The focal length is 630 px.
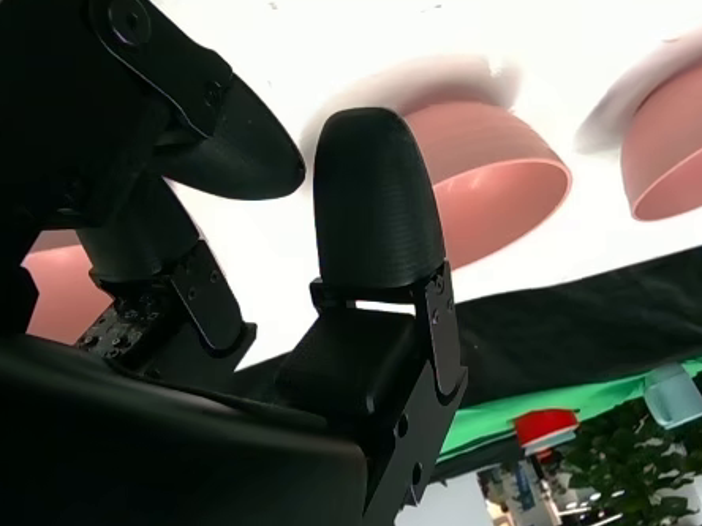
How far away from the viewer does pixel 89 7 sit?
3.00 inches

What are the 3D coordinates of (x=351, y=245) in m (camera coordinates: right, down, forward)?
(0.000, -0.003, 0.124)

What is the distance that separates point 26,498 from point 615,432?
423.9cm

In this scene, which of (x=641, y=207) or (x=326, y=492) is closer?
(x=326, y=492)

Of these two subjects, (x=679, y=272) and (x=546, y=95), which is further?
(x=679, y=272)

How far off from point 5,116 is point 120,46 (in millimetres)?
17

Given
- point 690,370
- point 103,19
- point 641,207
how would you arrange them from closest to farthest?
point 103,19
point 641,207
point 690,370

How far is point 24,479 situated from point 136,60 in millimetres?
52

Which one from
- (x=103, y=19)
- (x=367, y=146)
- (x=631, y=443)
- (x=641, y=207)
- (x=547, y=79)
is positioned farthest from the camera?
(x=631, y=443)

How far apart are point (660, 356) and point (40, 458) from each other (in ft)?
3.428

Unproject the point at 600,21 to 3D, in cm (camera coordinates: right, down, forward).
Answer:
(12.3, -12.0, 30.5)

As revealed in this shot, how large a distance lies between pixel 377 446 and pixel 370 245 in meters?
0.038

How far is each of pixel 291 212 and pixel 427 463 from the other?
264 mm

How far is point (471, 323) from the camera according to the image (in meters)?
0.907

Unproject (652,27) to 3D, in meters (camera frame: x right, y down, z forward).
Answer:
(0.159, -0.124, 0.323)

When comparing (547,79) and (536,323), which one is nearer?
(547,79)

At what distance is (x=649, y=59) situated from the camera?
351mm

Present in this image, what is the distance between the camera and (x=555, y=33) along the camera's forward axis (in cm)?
30.2

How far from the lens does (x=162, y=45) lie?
84 millimetres

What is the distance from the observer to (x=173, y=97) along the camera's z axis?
0.282ft

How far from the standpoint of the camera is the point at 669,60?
359mm

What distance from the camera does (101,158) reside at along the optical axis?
7.8cm

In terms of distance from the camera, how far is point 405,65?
0.943 ft
